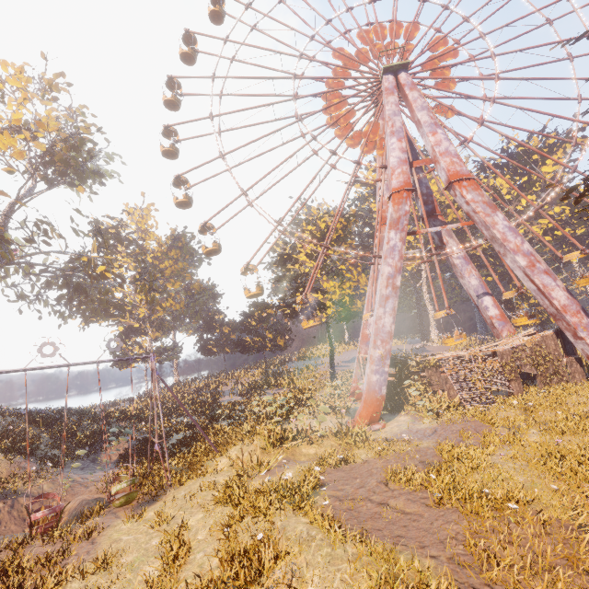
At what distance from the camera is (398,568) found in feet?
19.4

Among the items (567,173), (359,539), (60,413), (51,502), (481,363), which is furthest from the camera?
(567,173)

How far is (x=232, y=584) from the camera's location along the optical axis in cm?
663

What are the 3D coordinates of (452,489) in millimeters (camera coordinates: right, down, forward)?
(4681, 5773, 8734)

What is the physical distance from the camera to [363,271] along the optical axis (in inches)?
1316

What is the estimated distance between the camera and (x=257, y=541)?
795 cm

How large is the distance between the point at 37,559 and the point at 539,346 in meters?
27.3

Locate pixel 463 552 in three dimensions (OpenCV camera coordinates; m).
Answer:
(3.92, 5.99, 6.84)

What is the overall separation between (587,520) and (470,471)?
289 cm

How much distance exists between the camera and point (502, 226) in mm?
19828

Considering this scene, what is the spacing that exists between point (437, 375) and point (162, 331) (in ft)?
143

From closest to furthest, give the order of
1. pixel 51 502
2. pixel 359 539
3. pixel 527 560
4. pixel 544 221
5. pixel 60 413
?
pixel 527 560 < pixel 359 539 < pixel 51 502 < pixel 60 413 < pixel 544 221

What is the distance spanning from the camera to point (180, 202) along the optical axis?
2675 centimetres

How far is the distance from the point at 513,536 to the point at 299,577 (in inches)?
192

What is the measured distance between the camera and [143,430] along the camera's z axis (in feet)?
84.6

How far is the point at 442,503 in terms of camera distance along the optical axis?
28.0 ft

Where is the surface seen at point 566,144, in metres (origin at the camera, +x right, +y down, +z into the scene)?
(37.66, -20.71, 40.78)

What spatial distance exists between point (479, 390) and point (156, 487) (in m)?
18.6

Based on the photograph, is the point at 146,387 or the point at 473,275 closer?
the point at 473,275

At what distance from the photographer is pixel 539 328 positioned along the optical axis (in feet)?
138

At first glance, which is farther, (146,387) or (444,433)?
(146,387)

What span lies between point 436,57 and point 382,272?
2134 centimetres
